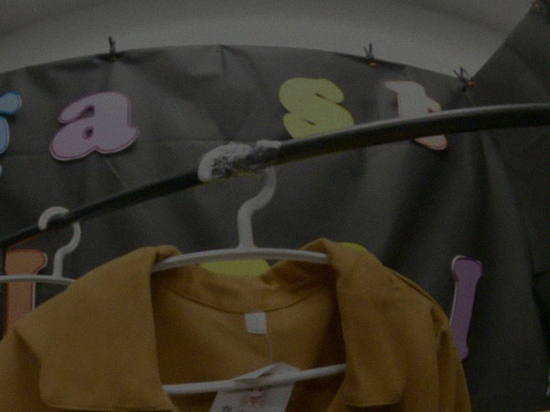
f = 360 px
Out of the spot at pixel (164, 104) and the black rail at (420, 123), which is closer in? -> the black rail at (420, 123)
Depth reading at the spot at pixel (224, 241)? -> 24.9 inches
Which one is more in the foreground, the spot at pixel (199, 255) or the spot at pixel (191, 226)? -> the spot at pixel (199, 255)
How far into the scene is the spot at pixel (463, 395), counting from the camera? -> 8.4 inches
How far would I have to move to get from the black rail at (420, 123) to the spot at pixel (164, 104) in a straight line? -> 27.5 inches
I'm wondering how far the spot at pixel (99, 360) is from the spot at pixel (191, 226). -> 20.0 inches
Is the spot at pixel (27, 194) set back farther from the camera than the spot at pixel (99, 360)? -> yes
